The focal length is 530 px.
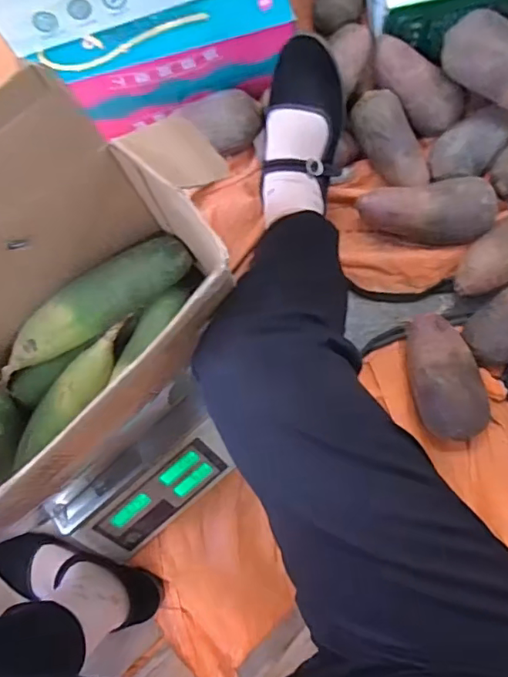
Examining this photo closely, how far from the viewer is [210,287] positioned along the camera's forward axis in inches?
15.22

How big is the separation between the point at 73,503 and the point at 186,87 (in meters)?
0.579

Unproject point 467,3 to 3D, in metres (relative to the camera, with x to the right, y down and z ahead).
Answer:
(0.256, -0.402, 0.696)

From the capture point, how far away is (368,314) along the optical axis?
29.35 inches

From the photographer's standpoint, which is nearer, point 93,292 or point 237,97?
point 93,292

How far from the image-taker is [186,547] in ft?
2.304

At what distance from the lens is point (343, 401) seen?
1.189 ft

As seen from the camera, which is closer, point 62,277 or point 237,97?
point 62,277

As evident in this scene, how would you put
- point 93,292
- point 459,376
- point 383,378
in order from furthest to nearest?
1. point 383,378
2. point 459,376
3. point 93,292

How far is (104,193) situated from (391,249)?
416 millimetres

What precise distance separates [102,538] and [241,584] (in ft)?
0.660

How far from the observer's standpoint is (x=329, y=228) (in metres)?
0.580

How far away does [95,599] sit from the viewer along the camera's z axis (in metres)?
0.583

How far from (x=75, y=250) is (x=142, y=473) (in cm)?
28.5

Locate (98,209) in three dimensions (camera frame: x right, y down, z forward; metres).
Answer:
(-0.144, -0.116, 0.491)

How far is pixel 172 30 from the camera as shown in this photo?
696 mm

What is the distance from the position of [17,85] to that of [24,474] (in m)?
0.254

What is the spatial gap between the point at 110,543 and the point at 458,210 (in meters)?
0.617

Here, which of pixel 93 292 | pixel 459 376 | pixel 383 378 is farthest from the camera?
pixel 383 378

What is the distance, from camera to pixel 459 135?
28.26 inches

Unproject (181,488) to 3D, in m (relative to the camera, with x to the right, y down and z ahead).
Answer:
(-0.098, 0.201, 0.688)

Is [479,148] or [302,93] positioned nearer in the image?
[302,93]

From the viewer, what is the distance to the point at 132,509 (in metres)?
0.673
